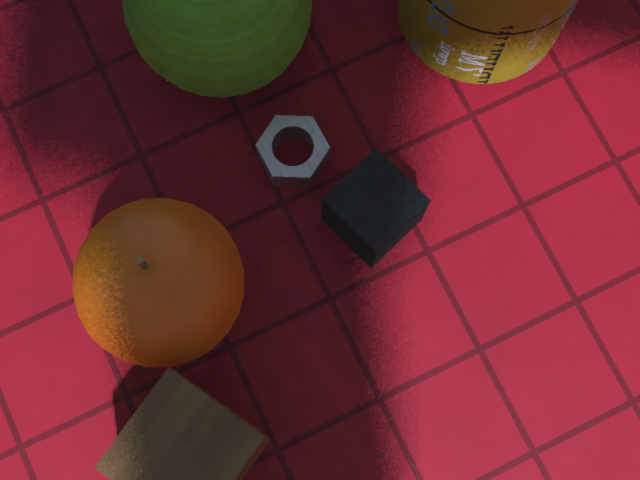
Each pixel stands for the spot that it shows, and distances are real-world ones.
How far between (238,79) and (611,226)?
160 mm

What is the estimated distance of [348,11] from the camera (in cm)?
37.4

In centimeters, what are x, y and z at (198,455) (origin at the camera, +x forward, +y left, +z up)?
(29.2, 4.1, -7.2)

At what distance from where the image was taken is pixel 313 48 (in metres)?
0.370

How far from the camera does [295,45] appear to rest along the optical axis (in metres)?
0.331

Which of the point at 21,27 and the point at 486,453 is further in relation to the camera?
the point at 21,27

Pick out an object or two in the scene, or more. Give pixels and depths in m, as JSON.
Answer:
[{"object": "block", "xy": [373, 207], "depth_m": 0.324}]

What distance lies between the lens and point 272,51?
321 mm

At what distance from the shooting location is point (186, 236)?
11.69 inches

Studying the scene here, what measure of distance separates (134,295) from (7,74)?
0.137 m

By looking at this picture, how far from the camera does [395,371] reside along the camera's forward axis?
13.34 inches

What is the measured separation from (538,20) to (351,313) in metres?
0.130

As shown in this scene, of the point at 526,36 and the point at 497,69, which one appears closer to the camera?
the point at 526,36

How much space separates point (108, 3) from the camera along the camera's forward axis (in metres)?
0.375

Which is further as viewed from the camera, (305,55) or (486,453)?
(305,55)

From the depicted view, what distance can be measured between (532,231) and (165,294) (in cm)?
15.2

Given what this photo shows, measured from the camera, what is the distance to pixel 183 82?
0.330 metres

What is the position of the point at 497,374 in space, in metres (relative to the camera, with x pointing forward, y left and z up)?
(0.339, -0.069, -0.052)
